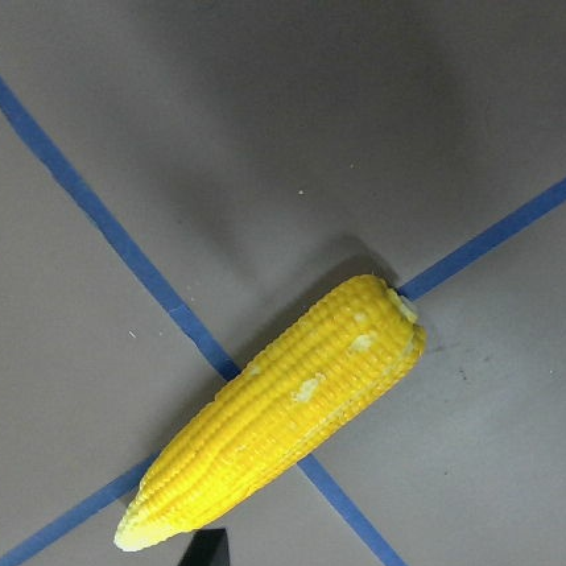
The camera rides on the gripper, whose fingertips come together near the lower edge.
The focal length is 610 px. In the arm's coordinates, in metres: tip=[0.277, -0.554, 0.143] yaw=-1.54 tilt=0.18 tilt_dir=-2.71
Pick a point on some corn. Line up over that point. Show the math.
Corn: pixel (355, 343)
Spot straight below the gripper: (375, 385)
Offset right in the picture ~ -0.008 m
Offset up in the picture ~ 0.019 m
Picture right, in the arm's axes = (cos(yaw), sin(yaw)) = (cos(-1.54), sin(-1.54)) = (0.031, -1.000)
Picture up, in the arm's axes = (-sin(yaw), cos(yaw)) = (1.000, 0.031)
Move = offset right * picture right + offset up * picture up = -0.008 * (0.031, -1.000) + 0.019 * (1.000, 0.031) = (0.019, 0.009) m
Goal = tip + move = (0.277, -0.554) + (0.019, 0.009) = (0.296, -0.545) m
Distance to move = sqrt(0.019**2 + 0.009**2) = 0.021 m
Lined up to begin with (within 0.02 m)? 0.021 >= 0.02, so no
